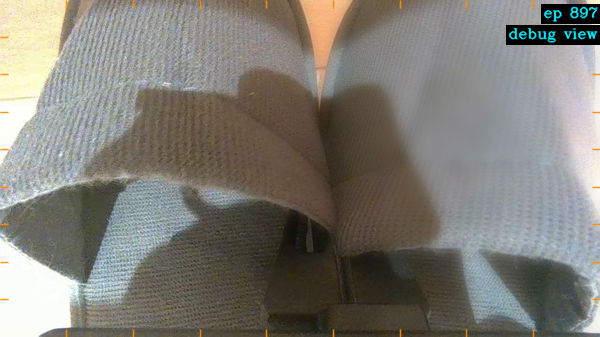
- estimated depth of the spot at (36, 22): 0.196 m
